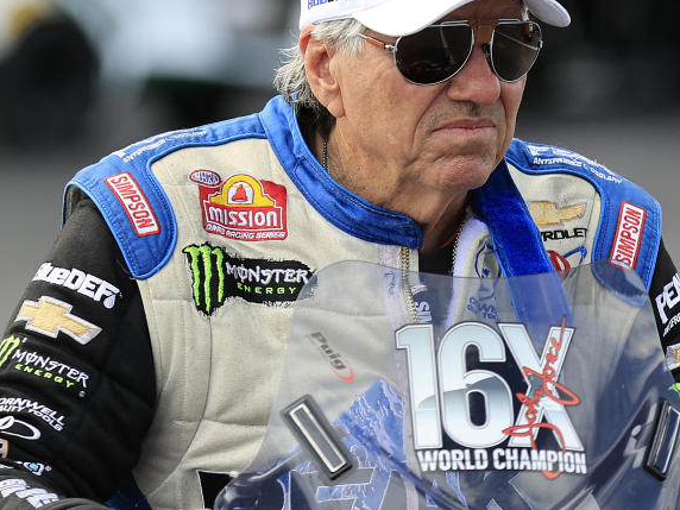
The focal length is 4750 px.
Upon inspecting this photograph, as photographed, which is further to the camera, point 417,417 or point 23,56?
point 23,56

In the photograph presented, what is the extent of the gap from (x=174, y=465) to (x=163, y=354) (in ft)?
0.56

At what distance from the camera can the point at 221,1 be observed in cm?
2898

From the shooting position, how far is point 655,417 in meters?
5.63

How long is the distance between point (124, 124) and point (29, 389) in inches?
1003

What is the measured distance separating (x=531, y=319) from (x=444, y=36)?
915 mm

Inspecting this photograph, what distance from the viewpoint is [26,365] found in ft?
20.6

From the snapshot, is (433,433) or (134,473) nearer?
(433,433)

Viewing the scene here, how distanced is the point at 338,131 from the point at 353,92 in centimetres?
19

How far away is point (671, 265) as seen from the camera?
7006 millimetres

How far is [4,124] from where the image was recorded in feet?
102

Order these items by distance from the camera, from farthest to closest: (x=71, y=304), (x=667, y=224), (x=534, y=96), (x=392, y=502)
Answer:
(x=534, y=96) > (x=667, y=224) > (x=71, y=304) > (x=392, y=502)

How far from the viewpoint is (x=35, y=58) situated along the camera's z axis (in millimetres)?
28961

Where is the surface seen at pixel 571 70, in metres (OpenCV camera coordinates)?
(1.65, -1.31, 33.88)

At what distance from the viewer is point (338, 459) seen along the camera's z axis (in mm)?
5341

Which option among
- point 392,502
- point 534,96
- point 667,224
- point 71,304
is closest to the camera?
point 392,502

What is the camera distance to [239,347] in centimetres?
645

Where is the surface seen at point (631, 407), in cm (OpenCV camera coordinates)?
(34, 18, 561)

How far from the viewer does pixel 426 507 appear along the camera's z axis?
5319 mm

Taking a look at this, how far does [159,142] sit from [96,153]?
23440mm

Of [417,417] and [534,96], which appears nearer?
[417,417]

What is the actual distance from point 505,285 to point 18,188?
23.2m

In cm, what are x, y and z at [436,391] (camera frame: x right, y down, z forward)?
(11, 16, 541)
